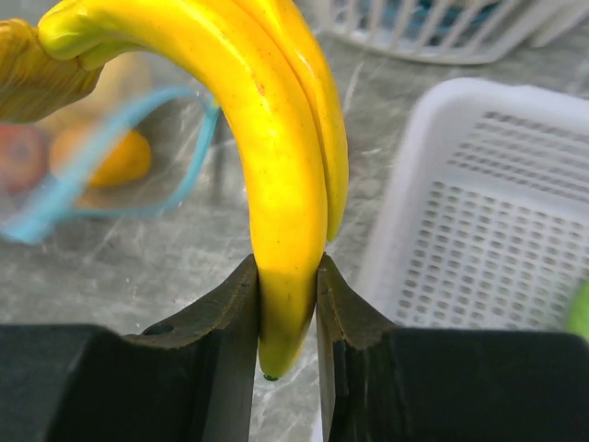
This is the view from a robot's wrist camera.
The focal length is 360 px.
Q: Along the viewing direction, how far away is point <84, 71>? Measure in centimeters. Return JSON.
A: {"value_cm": 15.5}
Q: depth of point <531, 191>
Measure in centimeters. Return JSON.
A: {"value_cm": 32.4}
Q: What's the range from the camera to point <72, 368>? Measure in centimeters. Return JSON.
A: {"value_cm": 3.2}
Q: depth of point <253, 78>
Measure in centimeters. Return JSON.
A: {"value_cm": 10.7}
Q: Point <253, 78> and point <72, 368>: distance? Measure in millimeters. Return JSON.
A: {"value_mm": 93}
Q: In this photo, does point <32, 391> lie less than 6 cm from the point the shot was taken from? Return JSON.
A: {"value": true}
